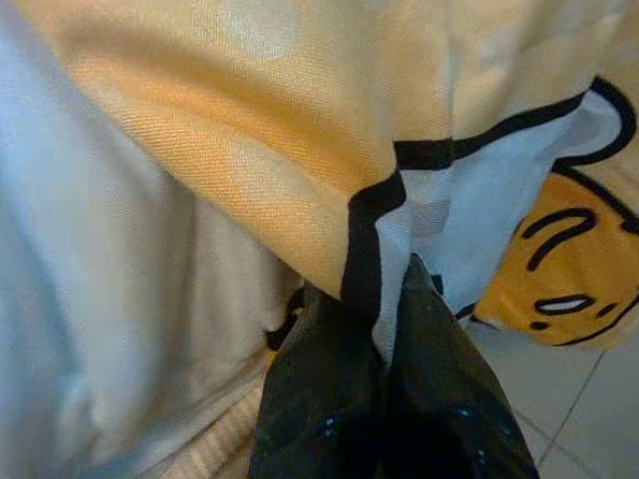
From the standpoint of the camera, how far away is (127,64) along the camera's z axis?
0.062m

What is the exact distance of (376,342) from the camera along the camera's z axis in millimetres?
64

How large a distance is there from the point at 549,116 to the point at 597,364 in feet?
2.169

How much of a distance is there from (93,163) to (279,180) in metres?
0.040

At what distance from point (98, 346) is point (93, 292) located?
0.013 metres

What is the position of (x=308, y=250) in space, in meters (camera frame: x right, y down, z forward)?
(-0.001, 0.002, 0.063)

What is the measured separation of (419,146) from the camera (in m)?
0.085

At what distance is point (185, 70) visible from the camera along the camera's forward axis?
2.39 inches

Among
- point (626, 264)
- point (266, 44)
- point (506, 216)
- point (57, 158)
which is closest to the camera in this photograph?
point (266, 44)

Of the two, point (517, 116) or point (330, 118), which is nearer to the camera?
point (330, 118)

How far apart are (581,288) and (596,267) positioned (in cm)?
1.6

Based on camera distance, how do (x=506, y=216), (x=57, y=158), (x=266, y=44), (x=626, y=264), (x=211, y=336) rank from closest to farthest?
1. (x=266, y=44)
2. (x=57, y=158)
3. (x=211, y=336)
4. (x=506, y=216)
5. (x=626, y=264)

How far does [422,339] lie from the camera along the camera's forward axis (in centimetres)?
6.2

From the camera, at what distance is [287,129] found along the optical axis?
61 mm

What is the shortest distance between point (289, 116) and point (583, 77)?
111mm

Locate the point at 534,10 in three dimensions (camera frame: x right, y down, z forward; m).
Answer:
(0.048, -0.052, 0.096)

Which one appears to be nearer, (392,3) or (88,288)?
(392,3)

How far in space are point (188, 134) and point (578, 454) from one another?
2.355ft

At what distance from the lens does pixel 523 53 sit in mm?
103

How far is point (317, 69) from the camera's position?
0.060 meters

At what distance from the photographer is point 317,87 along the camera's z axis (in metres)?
0.060

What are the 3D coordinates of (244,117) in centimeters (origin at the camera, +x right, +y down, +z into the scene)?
(-1.1, -1.7, 6.2)

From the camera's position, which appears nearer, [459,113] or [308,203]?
[308,203]
